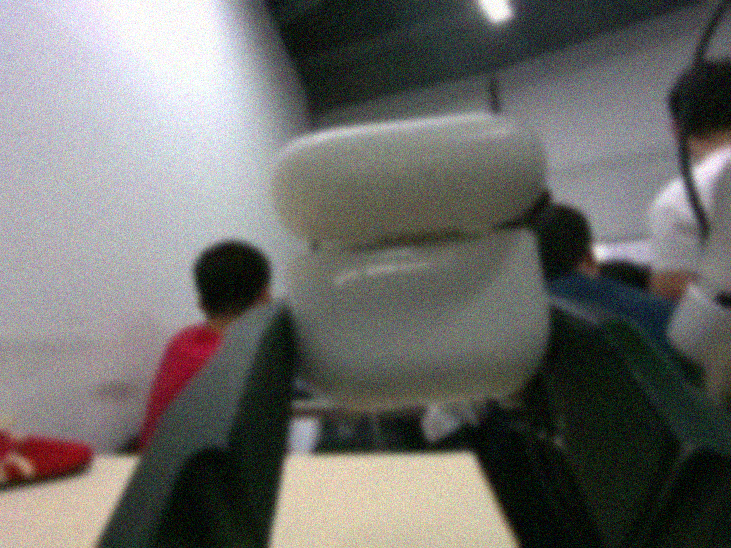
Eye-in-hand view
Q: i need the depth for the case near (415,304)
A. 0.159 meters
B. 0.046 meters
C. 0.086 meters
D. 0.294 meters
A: C.
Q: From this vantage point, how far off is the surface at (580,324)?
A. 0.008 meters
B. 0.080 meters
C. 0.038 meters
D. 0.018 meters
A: B.
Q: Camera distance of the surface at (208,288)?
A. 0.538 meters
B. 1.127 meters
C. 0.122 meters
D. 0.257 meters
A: B.
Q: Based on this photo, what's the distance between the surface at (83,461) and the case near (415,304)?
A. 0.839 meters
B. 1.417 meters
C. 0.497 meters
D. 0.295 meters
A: A.
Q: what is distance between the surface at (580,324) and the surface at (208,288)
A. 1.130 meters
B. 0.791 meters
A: A.
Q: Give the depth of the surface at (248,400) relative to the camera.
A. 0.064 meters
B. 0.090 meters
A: A.
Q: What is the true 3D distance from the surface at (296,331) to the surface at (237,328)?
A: 0.013 meters.
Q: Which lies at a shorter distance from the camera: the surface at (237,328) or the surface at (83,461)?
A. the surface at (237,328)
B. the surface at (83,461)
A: A.
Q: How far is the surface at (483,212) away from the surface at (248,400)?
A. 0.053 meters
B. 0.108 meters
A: A.
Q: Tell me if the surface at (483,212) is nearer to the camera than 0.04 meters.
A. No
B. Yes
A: A.
